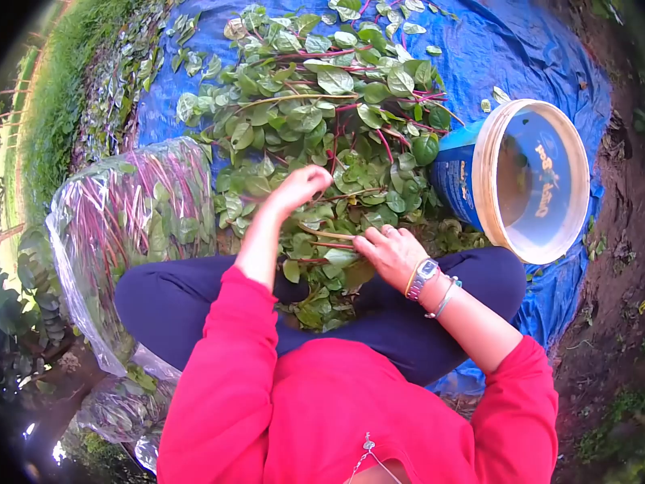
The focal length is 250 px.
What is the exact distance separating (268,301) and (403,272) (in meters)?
0.194

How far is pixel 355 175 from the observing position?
1.759 feet

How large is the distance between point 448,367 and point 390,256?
69.7 cm

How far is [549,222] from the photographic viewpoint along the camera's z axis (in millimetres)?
390

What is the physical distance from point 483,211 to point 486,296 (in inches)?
5.17

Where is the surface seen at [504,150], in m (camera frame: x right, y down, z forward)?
(0.441, -0.231, 0.458)

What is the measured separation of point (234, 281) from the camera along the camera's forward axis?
0.320m

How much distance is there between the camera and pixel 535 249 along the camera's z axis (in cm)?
34.9

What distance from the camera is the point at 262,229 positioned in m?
0.357

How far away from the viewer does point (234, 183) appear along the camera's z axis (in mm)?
586

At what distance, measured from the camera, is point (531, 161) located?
0.442 m

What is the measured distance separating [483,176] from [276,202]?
0.317m

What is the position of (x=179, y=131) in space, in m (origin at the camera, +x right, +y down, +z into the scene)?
(-0.403, -0.306, 0.559)

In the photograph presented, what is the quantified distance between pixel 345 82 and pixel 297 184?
0.838 feet

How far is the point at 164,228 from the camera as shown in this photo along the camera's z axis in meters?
0.399

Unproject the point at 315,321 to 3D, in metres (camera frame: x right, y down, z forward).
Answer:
(-0.021, 0.221, 0.669)

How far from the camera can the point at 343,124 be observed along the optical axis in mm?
492
